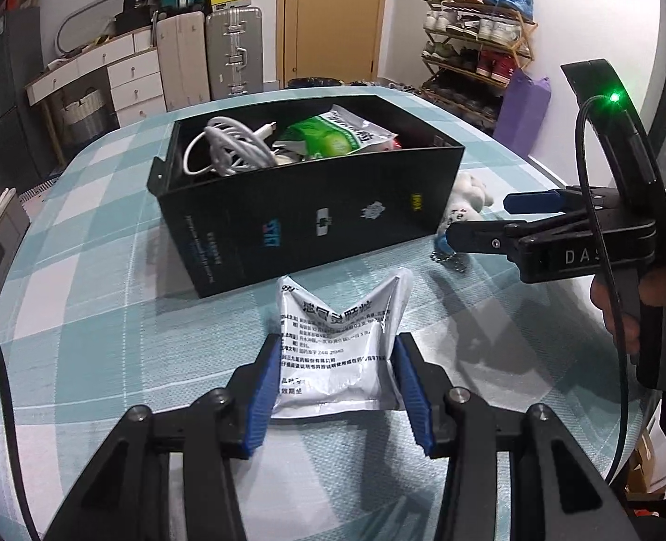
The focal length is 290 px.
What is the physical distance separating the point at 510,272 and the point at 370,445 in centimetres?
16.3

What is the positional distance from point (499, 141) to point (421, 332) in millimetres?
1438

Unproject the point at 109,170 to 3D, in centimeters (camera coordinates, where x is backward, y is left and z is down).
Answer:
(-28.0, 30.0, -13.1)

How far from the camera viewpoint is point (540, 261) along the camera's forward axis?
9.7 centimetres

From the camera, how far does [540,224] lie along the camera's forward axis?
0.111 m

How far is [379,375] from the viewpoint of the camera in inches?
4.62

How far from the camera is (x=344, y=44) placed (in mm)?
1863

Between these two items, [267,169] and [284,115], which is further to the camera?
[284,115]

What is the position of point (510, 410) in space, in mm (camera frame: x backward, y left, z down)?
(-71, -56, 45)

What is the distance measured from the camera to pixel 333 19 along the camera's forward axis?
1.652 meters

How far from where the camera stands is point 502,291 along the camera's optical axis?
7.06 inches

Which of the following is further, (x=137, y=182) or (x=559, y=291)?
(x=137, y=182)

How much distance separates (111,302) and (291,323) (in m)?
0.139

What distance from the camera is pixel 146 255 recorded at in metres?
0.186

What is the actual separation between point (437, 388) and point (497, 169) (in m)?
0.337

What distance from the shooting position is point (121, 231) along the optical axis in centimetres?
20.2

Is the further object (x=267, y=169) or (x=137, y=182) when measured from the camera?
(x=137, y=182)

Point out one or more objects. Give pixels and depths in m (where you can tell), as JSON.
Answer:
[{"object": "green packet", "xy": [337, 138], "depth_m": 0.174}, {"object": "silver-white medicine sachet", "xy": [339, 343], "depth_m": 0.126}, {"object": "open black box", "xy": [305, 217], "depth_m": 0.149}, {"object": "toy", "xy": [468, 188], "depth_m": 0.202}, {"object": "coiled white cable", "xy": [230, 147]}]
